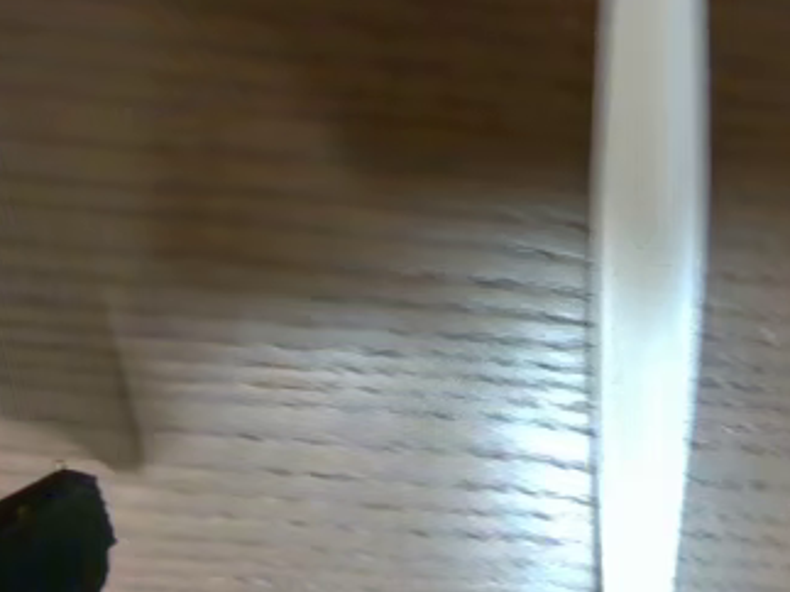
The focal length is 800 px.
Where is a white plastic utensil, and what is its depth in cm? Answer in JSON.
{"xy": [649, 133], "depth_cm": 8.5}
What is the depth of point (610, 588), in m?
0.112
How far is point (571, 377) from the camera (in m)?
0.098
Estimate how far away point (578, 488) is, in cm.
10.6
